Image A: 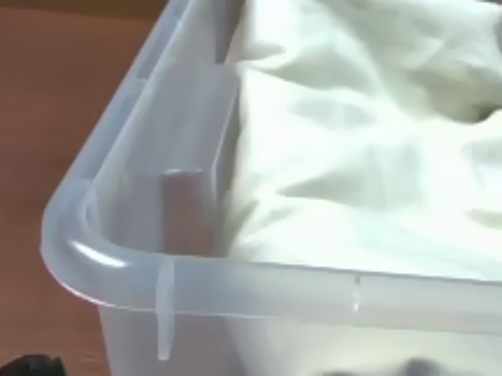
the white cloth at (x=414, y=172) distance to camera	13 inches.
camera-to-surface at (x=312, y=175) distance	11 inches.
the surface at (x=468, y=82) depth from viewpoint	15 inches.
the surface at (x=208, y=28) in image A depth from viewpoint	13 inches.
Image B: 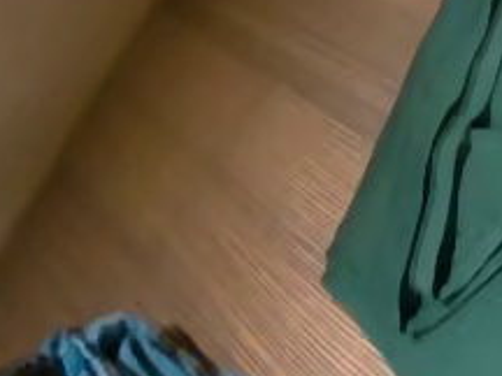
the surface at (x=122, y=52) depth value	17 inches.
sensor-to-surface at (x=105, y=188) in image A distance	8 inches.
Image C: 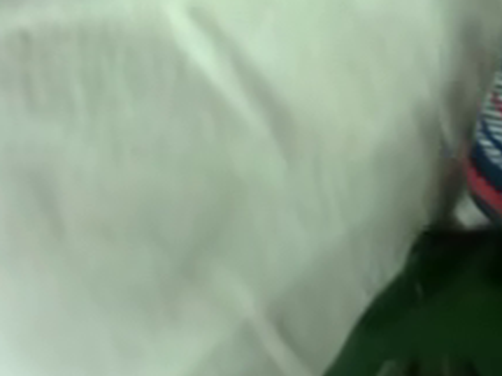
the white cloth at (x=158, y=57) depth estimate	6 inches.
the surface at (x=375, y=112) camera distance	6 inches.
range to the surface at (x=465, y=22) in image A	15 inches.
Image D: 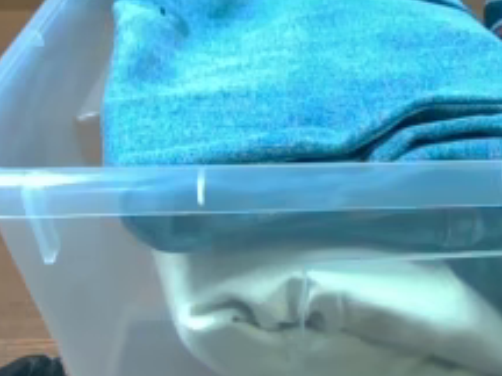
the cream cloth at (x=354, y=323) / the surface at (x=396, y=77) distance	4 inches.
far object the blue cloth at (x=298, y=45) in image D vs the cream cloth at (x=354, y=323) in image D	The blue cloth.
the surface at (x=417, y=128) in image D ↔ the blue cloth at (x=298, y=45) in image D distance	3 inches.
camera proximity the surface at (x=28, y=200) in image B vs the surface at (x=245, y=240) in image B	The surface at (x=245, y=240) in image B.
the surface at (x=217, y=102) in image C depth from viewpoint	6 inches.
